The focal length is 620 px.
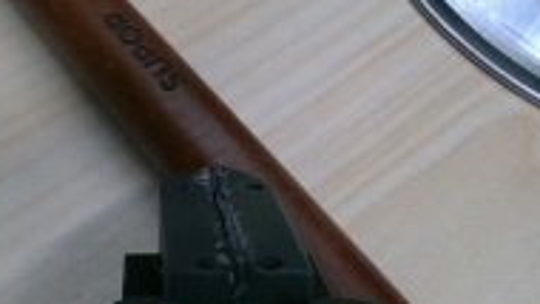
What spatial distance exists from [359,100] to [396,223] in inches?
1.18

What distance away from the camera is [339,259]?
9.5 centimetres

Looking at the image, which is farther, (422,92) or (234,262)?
(422,92)

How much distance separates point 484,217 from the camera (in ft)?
0.461

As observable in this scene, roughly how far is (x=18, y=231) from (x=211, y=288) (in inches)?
2.18

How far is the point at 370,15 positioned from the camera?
161 mm

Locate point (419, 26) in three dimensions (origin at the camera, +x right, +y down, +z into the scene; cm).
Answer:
(3.6, -3.1, 16.3)

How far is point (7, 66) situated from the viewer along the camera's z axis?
5.12 inches

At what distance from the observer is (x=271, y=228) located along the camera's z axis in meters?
0.085

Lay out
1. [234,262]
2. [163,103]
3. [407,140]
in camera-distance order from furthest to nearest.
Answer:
[407,140], [163,103], [234,262]

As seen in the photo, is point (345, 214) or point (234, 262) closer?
point (234, 262)

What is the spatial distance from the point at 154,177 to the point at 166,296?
0.051 m

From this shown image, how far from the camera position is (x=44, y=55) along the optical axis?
0.133 meters

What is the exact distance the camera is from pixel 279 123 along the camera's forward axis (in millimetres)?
139

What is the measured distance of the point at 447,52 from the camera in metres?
0.161

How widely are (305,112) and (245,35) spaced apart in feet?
0.078

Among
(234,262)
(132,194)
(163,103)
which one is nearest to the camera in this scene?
(234,262)

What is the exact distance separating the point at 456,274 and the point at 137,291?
0.074 metres

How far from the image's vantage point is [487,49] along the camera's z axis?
16.0 cm

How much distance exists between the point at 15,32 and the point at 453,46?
4.13 inches

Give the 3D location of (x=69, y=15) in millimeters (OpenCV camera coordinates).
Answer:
(-42, -29, 126)

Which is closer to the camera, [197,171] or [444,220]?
[197,171]

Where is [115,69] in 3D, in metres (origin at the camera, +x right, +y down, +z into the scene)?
(-0.031, -0.017, 0.121)
